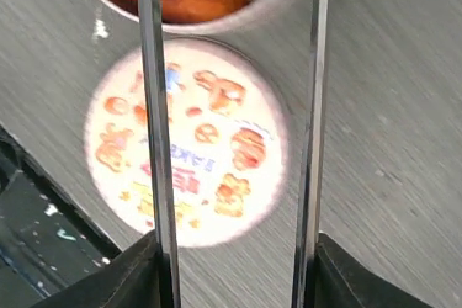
is it lined up with the bear-bakery lid within 4 centimeters or not
Return JSON. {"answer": false}
Find the distance between the bear-bakery lid and the camera. (in centimetres) A rough figure will do. Return JSON. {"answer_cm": 29}
